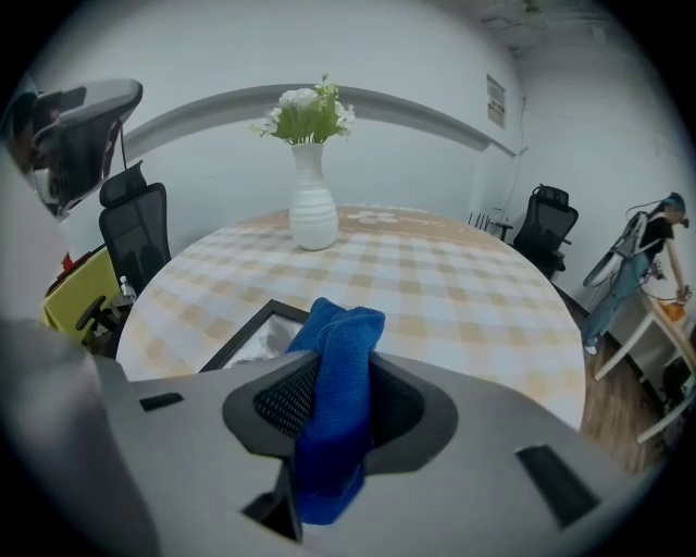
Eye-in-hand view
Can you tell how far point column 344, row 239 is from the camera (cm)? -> 37.4
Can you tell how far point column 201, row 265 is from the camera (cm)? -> 28.7
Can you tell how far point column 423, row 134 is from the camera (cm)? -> 105.2
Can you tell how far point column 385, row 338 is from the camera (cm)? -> 15.6
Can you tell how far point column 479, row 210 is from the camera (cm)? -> 159.1
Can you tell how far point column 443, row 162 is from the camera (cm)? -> 122.2
